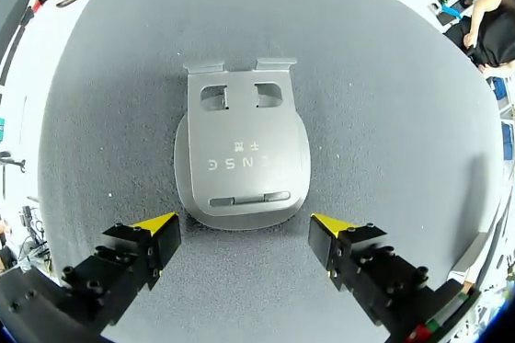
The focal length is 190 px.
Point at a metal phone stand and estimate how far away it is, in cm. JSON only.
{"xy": [242, 162], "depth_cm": 9.6}
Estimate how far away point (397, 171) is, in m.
0.123
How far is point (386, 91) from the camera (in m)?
0.128
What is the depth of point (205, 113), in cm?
9.7
